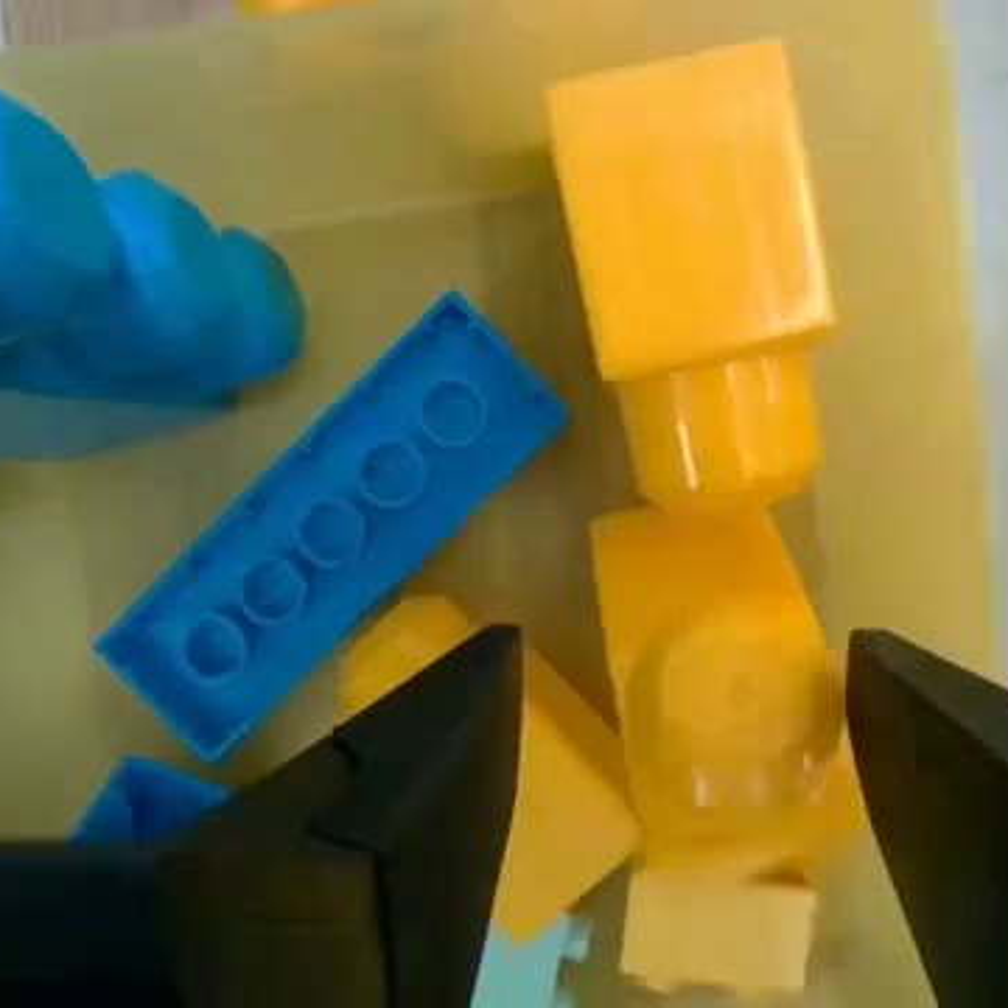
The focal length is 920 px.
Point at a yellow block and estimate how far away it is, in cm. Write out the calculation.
Location: (679, 155)
Edge pixels: (661, 63), (749, 502)
Apparent size = sqrt((749 - 661)^2 + (502 - 63)^2) = 448 px
Physical size: about 5.7 cm
Distance from the camera = focal length * physical size / apparent size = 920 * 5.7 / 448 = 11.7 cm
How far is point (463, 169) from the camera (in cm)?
17.9
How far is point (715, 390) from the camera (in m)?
0.12
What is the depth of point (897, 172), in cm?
17.8
